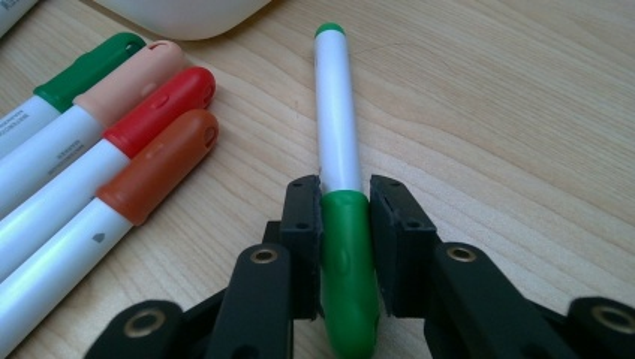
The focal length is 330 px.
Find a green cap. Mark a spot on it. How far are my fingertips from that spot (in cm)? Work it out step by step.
Where the fingertips would meet: pixel (342, 198), depth: about 11.2 cm
Green cap: pixel (96, 63), depth: about 13.2 cm
Ahead = object depth - fingertip depth = 13.2 - 11.2 = 2.0 cm
Right of the fingertips: about -9.9 cm
Down from the fingertips: about -5.4 cm
Straight-line distance = sqrt(ahead^2 + right^2 + down^2) = sqrt(2.0^2 + (-9.9)^2 + (-5.4)^2) = 11.5 cm
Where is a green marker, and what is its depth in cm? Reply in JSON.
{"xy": [349, 281], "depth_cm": 7.8}
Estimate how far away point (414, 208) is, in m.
0.08
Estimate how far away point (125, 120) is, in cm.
11.7
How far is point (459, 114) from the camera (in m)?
0.14
